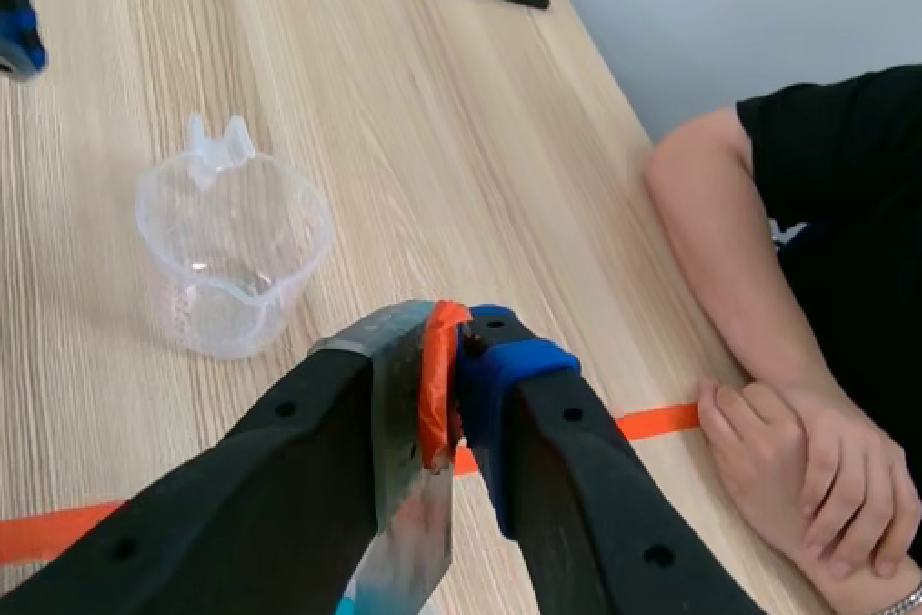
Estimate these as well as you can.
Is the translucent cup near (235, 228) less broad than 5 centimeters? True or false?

False.

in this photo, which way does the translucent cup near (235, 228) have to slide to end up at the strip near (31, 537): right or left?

Left.

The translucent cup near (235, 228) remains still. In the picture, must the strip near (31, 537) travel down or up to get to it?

Up.

